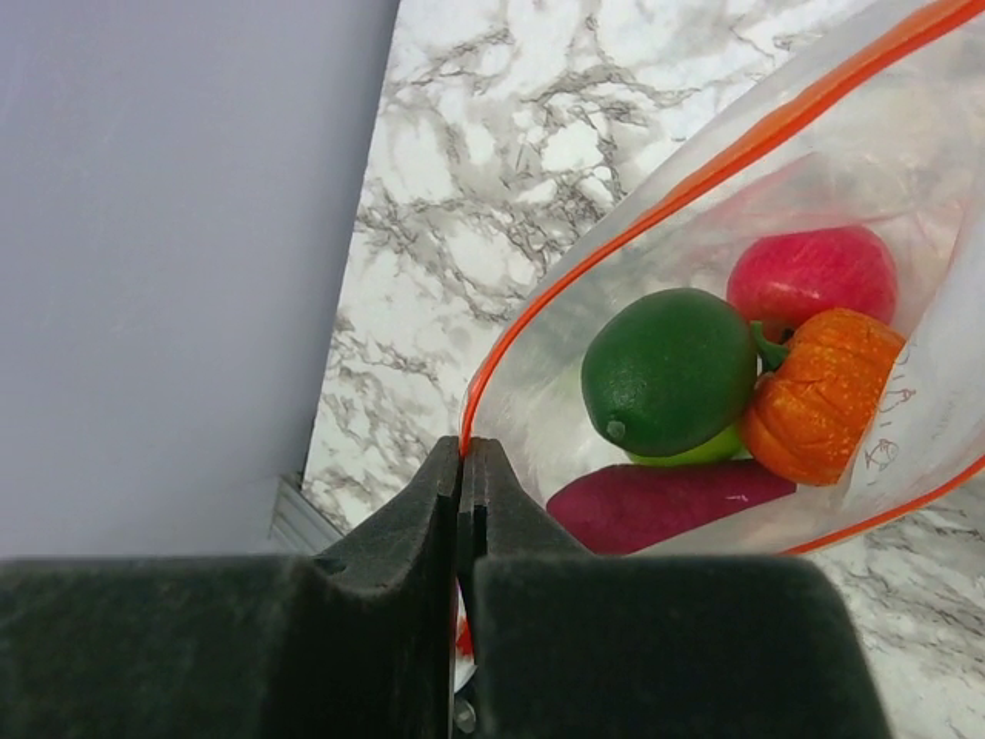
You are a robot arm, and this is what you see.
Quick check: width of the dark green fruit at (668,370)?
1. 0.05 m 2. 0.07 m
2
I need to know which is nearer the camera, the dark green fruit at (668,370) or the purple vegetable at (621,508).
1. the dark green fruit 2. the purple vegetable
1
how far is it the dark green fruit at (668,370) to the purple vegetable at (621,508)
1. 0.08 m 2. 0.05 m
1
